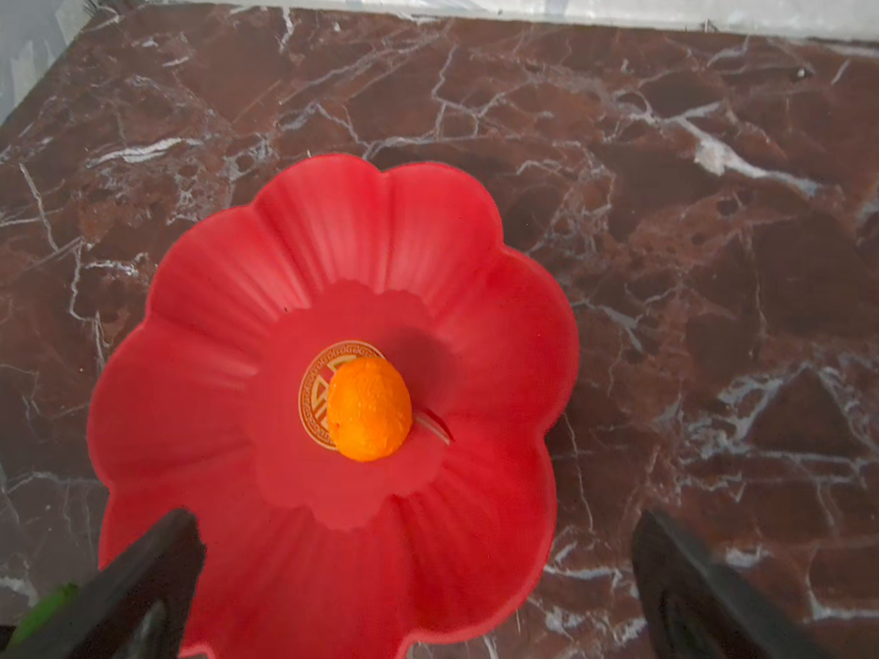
Q: What width must the gripper clear to close on the small orange ball?
(A) 14.6 cm (B) 7.8 cm (C) 4.1 cm
A: (C)
Q: Quick one: depth of the small orange ball?
(A) 44.2 cm (B) 11.0 cm (C) 22.0 cm
A: (C)
Q: What's the camera depth reading for the red fruit bowl?
(A) 41.0 cm (B) 21.8 cm
A: (B)
Q: Let me check the distance from the small orange ball at pixel 371,414 to the red fruit bowl at pixel 362,559.
(A) 3.8 cm (B) 6.5 cm
A: (B)
